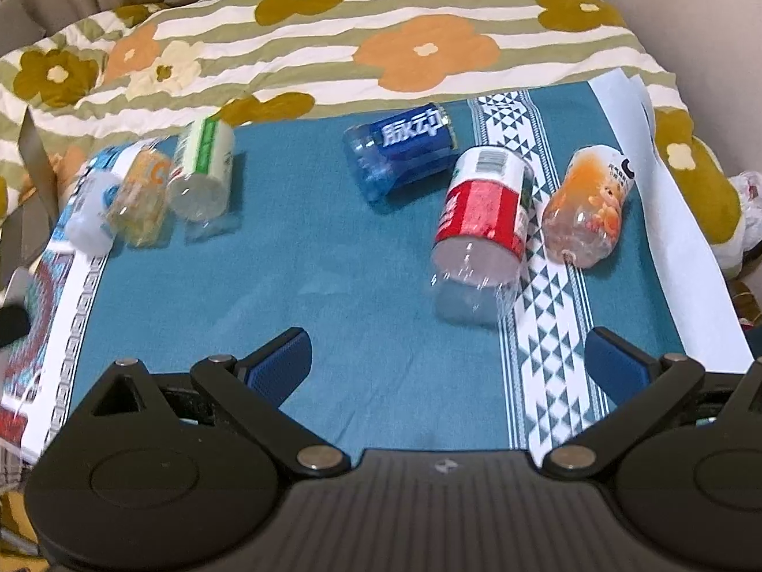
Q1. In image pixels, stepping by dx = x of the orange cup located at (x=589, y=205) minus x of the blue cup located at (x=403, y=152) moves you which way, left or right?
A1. Right.

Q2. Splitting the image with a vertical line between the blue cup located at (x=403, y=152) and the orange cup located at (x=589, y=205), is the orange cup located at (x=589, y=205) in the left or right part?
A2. Right.

